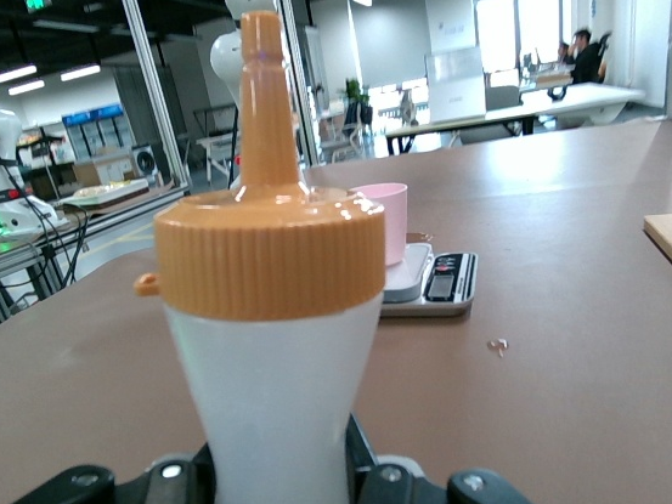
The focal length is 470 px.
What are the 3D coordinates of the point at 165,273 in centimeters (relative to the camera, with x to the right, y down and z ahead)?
(-3.2, 0.4, 8.7)

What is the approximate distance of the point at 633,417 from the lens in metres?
0.301

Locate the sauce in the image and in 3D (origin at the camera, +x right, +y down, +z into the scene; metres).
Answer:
(277, 372), at (-0.011, 0.022, 0.086)

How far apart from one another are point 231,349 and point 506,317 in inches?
16.33

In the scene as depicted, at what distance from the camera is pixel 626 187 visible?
80.3 centimetres

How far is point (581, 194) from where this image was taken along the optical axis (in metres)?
0.809

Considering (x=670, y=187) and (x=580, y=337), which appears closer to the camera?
(x=580, y=337)

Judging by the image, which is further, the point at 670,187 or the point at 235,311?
the point at 670,187

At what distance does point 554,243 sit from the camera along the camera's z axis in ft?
2.016

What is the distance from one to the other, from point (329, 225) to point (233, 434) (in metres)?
0.047

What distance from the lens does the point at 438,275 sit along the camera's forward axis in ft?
1.737

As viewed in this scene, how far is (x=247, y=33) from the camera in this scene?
94mm

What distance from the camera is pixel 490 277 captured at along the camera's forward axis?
1.797 feet

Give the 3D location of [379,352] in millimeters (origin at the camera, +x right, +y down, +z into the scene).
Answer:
(40, 93, 430)

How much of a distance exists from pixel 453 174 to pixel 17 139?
1.363 meters

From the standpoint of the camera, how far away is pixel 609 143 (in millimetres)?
1216

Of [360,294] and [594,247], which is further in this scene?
[594,247]

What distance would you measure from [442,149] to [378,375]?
1.352 meters
